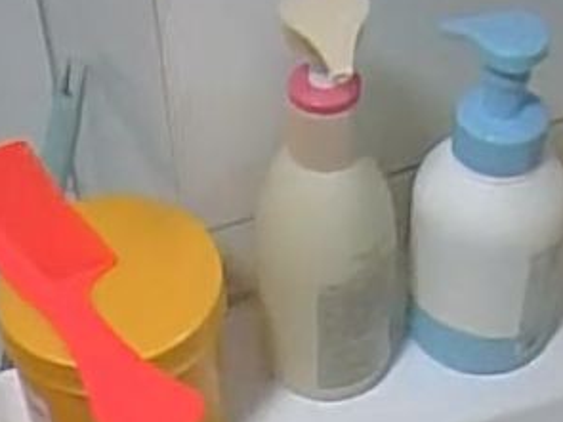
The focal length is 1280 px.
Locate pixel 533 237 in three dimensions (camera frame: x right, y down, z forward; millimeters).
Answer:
(127, 14, 656)

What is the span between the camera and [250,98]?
682 millimetres

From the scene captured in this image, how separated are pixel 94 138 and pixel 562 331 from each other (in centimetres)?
33.9

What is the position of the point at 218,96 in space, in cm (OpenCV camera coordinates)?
(-3.4, -6.2, 68.9)

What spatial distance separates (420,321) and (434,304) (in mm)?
40

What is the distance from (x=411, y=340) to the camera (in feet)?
2.462

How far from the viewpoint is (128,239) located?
628 millimetres

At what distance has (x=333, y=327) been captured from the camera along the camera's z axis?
0.676 meters

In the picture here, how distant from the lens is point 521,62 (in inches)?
24.19

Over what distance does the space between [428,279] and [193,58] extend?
0.555 ft

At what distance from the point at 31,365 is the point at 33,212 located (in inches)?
3.55

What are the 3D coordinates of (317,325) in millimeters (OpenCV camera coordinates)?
(19, 60, 674)

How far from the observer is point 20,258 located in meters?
0.625

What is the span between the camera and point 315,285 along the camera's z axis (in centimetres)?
65.4

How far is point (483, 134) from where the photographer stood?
25.43 inches

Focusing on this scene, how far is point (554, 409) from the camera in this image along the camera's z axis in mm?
711

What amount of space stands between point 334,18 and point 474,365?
9.64 inches
